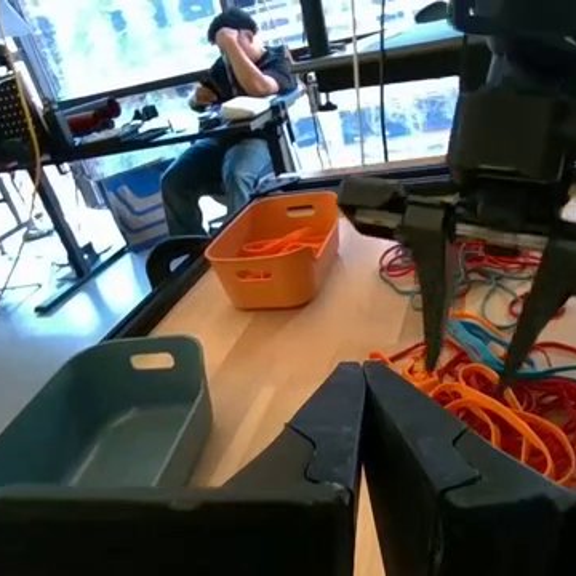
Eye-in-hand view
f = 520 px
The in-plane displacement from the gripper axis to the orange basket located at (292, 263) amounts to 33 millimeters to the left and 74 millimeters down.
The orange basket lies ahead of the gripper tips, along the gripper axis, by 336 millimeters.
